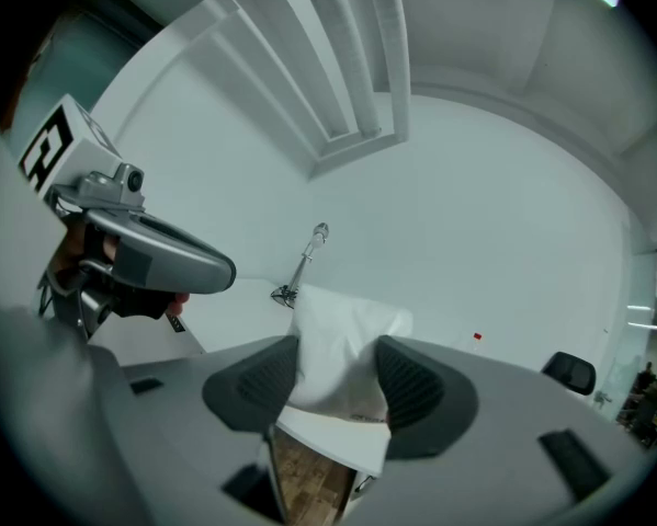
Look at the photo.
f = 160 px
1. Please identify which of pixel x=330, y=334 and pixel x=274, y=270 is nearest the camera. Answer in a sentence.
It's pixel x=330, y=334.
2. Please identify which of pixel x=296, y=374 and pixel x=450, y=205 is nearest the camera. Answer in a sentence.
It's pixel x=296, y=374.
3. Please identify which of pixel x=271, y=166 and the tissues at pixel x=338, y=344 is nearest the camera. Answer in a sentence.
It's the tissues at pixel x=338, y=344.
